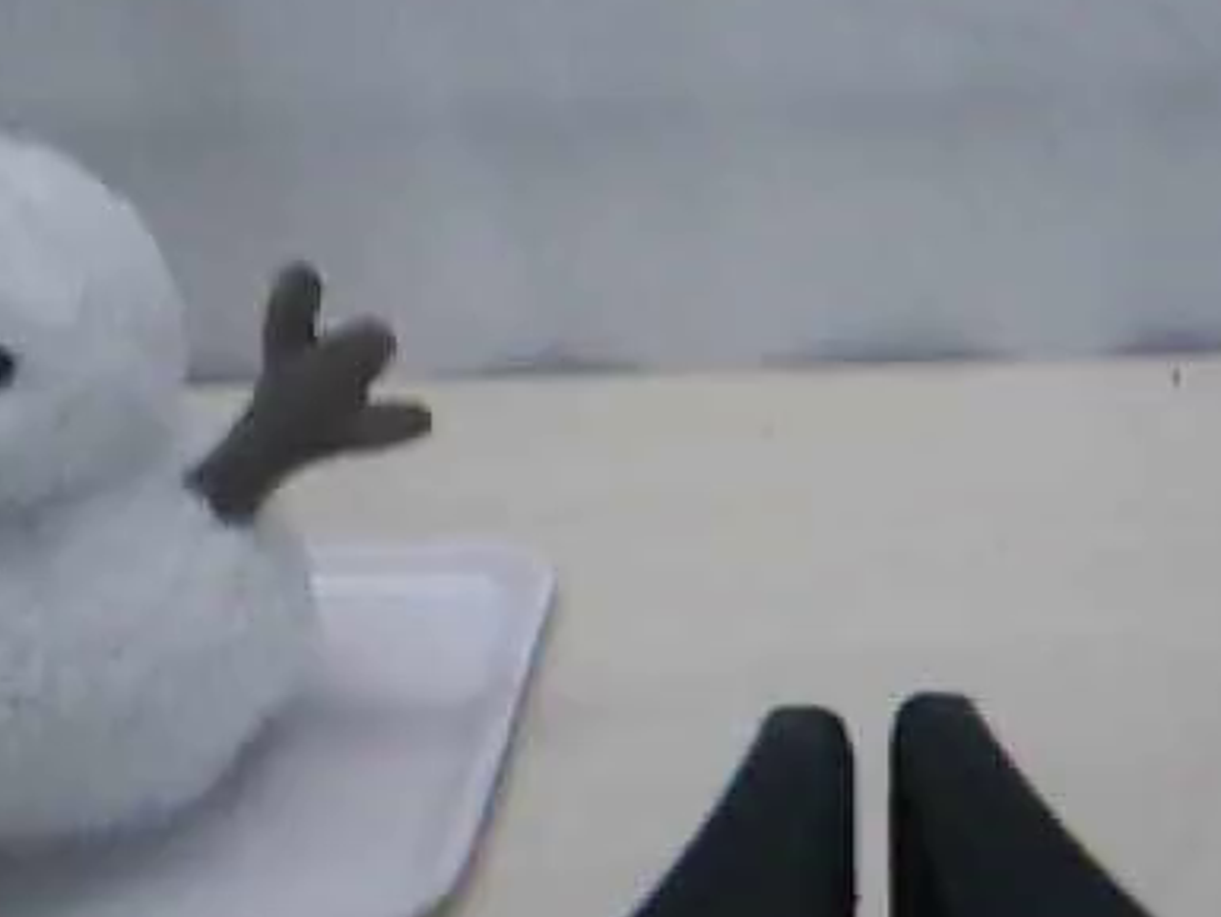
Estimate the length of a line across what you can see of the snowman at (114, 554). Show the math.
Real size ≈ 16.9 cm
Endpoints: (114, 195), (114, 829)
Apparent size = 829 - 195 = 634 px
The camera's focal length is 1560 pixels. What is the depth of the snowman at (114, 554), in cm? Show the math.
Distance from the camera = focal length × real size / apparent size = 1560 × 16.9 / 634 = 41.6 cm
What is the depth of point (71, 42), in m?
0.66
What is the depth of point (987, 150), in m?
0.69
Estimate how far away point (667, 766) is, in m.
0.47
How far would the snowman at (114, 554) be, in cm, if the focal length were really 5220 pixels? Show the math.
Distance from the camera = focal length × real size / apparent size = 5220 × 16.9 / 634 = 139.1 cm
